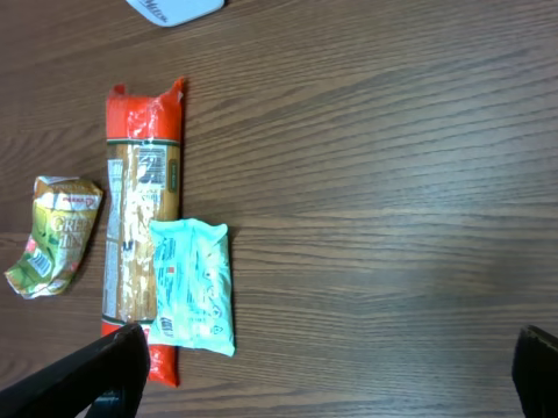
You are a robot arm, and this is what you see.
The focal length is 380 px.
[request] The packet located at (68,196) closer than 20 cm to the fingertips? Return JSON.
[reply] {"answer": false}
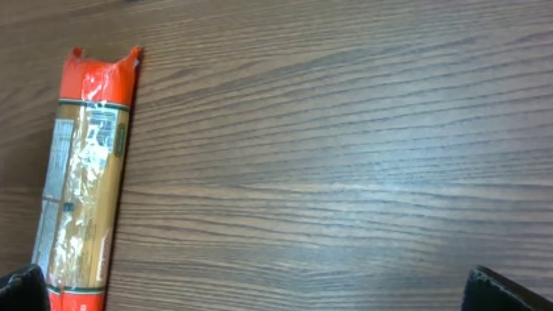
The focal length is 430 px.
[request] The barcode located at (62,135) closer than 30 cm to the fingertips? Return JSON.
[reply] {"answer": false}
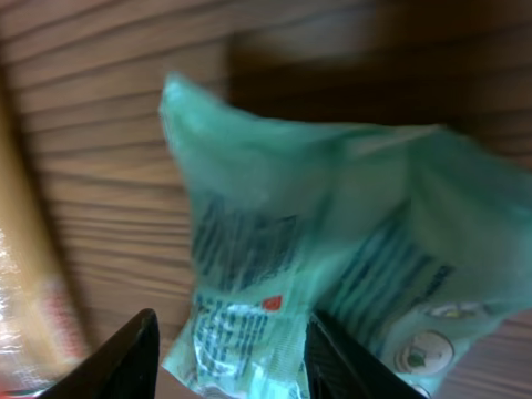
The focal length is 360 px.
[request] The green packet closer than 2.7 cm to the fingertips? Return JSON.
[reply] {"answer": false}
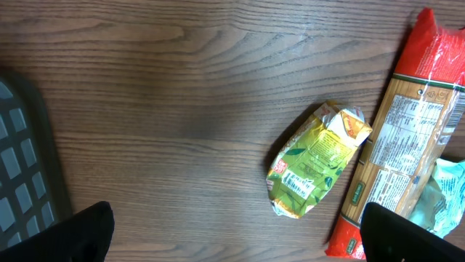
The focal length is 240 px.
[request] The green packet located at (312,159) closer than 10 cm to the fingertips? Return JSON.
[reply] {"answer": false}
